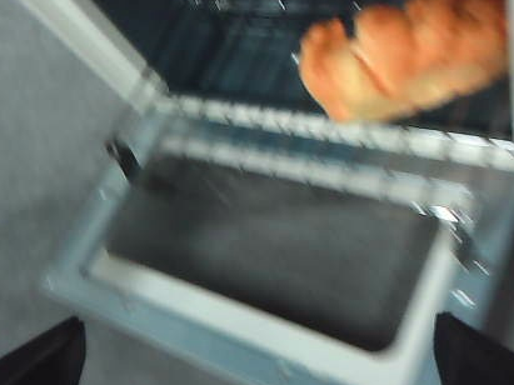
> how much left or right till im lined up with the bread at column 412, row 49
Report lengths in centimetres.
About 7.3 cm to the right.
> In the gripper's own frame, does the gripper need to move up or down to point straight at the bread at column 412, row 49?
Move the gripper up.
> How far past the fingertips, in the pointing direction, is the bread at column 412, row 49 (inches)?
6.8 in forward.
